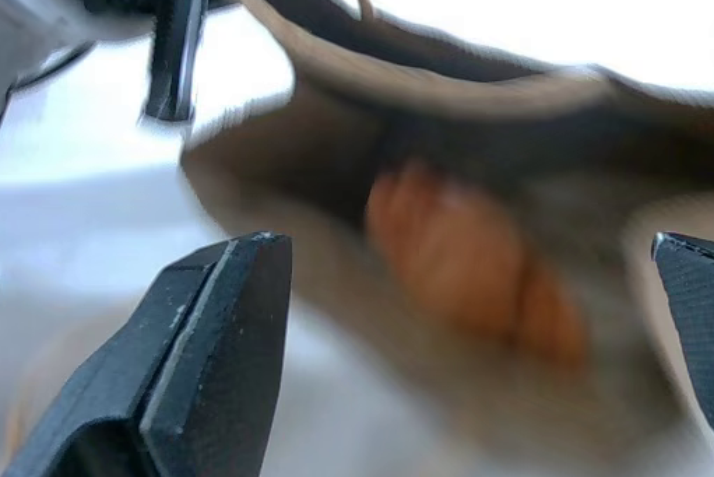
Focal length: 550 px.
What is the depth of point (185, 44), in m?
0.16
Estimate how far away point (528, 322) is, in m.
0.19
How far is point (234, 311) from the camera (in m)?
0.07
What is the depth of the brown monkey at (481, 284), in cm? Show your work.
Physical span ~ 8.7 cm
Edge pixels: (391, 173), (544, 361)
Apparent span = sqrt((544 - 391)**2 + (361 - 173)**2) = 242 px
Depth = focal length * physical span / apparent span = 550 * 8.7 / 242 = 19.8 cm
